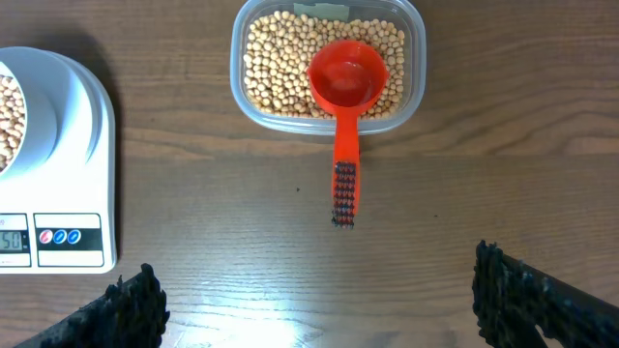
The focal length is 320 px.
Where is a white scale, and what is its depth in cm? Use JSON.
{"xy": [56, 198], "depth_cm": 30.6}
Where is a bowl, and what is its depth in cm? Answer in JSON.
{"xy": [297, 126], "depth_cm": 25.3}
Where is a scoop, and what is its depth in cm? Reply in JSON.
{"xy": [346, 72], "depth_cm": 27.3}
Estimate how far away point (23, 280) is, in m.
0.327
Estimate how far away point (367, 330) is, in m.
0.322
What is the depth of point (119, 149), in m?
0.329
